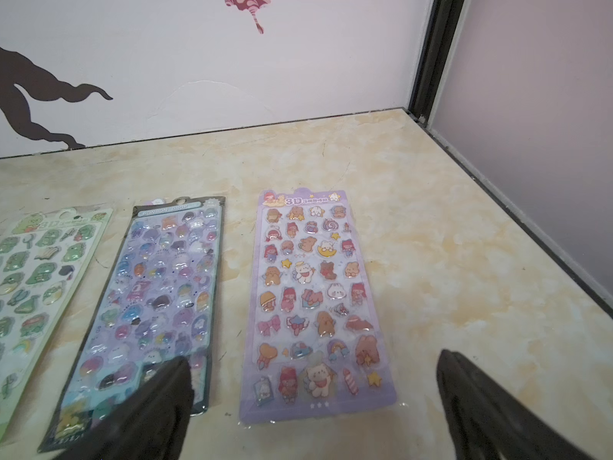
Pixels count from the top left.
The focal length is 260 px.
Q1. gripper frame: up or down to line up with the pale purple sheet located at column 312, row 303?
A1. Down.

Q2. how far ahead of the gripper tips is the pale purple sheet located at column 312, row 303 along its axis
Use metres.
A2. 0.092 m.

